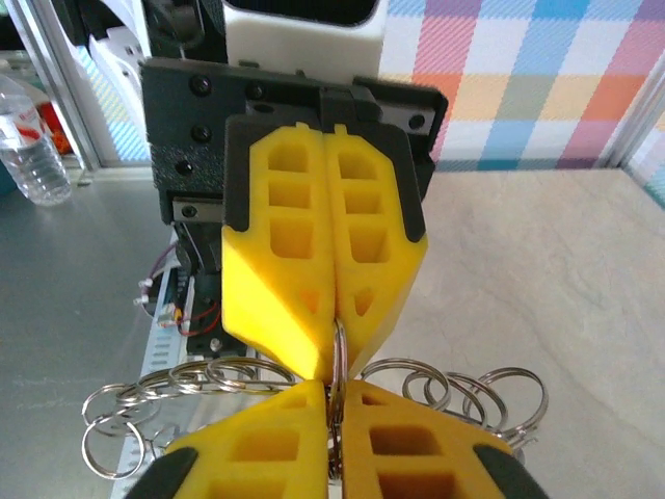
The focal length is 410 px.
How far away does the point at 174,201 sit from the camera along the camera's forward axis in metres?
0.146

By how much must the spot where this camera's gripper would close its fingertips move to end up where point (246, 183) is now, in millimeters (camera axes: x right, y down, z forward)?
(-21, -51, 5)

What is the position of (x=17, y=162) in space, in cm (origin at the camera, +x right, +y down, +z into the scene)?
(-45.0, -12.8, 58.5)

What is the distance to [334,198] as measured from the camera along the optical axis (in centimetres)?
10.2

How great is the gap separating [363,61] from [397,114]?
0.022 metres

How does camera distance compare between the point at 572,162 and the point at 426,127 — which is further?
the point at 572,162

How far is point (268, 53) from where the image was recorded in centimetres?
13.0

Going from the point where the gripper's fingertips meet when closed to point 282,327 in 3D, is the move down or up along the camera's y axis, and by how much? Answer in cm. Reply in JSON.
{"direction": "up", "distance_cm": 1.8}

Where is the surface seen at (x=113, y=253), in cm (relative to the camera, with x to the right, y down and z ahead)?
(-30.9, 0.3, 58.7)

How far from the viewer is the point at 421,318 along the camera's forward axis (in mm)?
534

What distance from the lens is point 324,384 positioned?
0.089m

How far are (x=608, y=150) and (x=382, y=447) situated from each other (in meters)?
0.987

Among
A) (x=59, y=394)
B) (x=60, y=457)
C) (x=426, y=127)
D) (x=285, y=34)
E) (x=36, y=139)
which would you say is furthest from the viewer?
(x=36, y=139)

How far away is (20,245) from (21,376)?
0.226 m

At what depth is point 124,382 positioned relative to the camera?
0.453 meters

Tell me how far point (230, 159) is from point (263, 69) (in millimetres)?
50

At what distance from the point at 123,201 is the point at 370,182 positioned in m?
0.662

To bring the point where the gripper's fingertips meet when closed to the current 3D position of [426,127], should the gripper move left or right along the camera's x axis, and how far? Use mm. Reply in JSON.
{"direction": "right", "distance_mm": 35}

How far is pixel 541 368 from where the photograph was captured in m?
0.489

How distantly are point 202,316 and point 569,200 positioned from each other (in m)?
0.654

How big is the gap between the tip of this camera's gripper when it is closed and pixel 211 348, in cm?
41.7

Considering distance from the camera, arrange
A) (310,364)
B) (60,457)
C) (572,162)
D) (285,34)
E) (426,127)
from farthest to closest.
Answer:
(572,162) > (60,457) > (426,127) > (285,34) > (310,364)

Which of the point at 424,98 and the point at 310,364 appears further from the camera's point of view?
the point at 424,98

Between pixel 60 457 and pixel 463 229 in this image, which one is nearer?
pixel 60 457

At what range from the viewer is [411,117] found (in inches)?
5.78

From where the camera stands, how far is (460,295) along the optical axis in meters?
0.563

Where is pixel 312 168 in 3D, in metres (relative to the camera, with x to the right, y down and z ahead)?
(-0.004, -0.021, 0.105)
